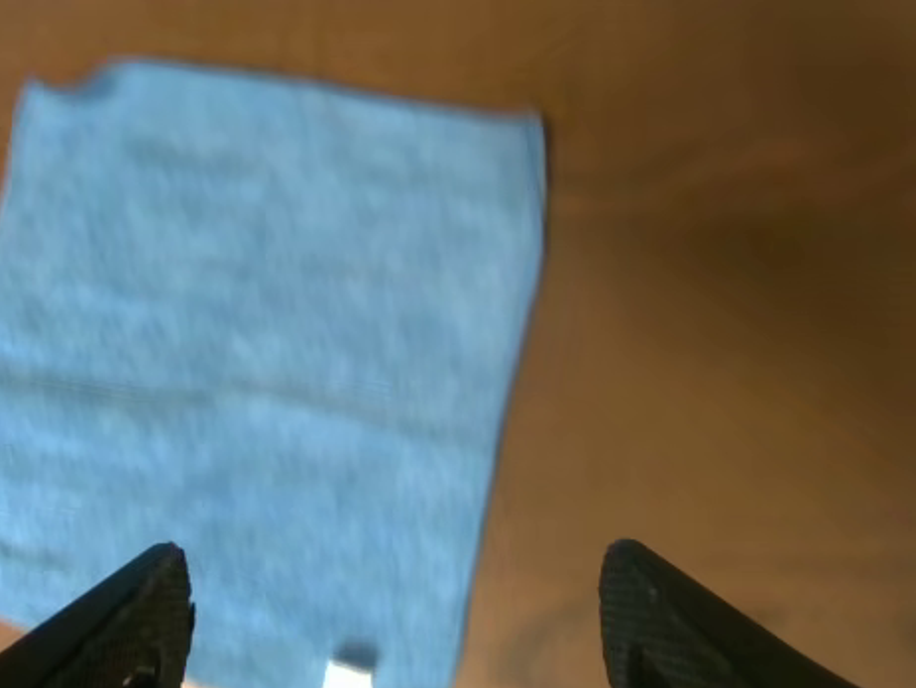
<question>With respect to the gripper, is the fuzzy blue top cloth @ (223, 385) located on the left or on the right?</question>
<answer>left</answer>
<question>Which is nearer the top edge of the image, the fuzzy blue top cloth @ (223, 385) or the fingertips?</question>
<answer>the fuzzy blue top cloth @ (223, 385)</answer>
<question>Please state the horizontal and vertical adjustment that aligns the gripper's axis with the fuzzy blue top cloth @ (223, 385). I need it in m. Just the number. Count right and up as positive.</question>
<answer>(-0.085, -0.080)</answer>
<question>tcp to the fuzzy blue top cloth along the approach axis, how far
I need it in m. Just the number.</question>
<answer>0.221</answer>
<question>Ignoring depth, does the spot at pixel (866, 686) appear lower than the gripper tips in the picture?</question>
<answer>yes</answer>
